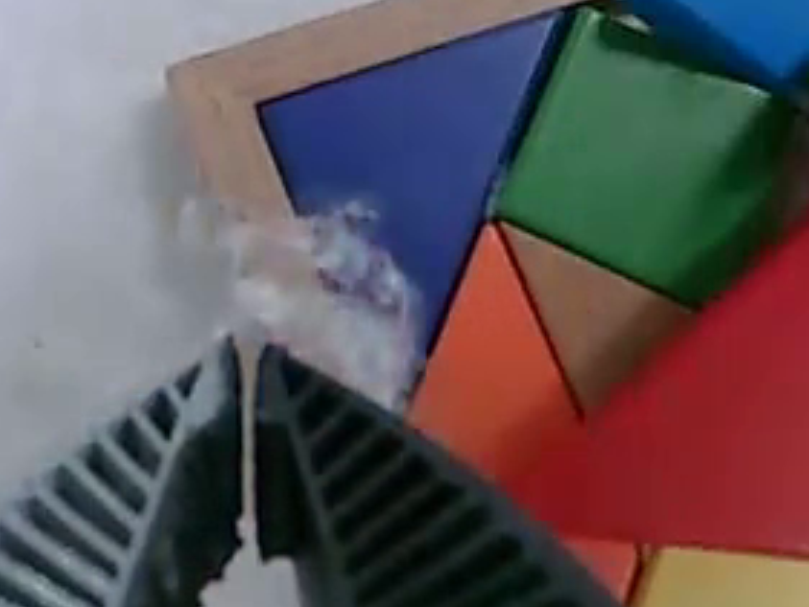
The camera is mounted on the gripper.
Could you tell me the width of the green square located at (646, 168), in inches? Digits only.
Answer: 1.4
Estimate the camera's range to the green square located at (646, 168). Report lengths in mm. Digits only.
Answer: 182
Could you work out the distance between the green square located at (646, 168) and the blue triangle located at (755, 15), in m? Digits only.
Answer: 0.030
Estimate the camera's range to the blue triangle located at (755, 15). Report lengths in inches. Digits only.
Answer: 7.5
